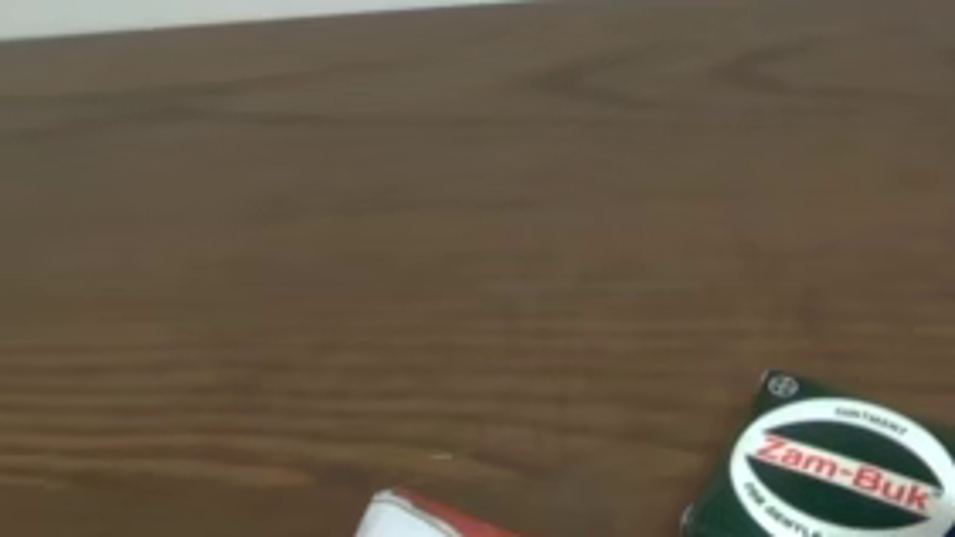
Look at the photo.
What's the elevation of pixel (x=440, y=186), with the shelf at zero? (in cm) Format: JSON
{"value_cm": 0}

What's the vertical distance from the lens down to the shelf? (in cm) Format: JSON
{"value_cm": 24}

